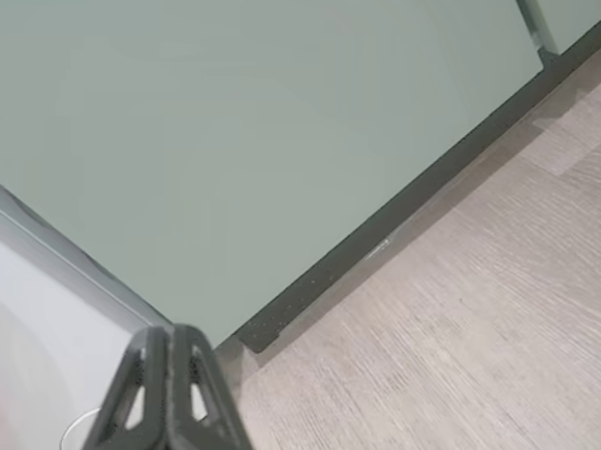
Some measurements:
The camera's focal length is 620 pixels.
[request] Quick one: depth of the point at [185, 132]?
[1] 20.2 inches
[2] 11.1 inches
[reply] [1] 20.2 inches
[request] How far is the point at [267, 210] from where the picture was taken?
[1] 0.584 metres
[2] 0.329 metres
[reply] [1] 0.584 metres
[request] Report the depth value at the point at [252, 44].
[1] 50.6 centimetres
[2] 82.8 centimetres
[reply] [1] 50.6 centimetres
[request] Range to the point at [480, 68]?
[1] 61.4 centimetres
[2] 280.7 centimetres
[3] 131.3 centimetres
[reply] [1] 61.4 centimetres
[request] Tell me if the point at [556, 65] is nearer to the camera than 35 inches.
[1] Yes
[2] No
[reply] [1] Yes
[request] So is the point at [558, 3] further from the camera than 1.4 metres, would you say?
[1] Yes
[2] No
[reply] [2] No
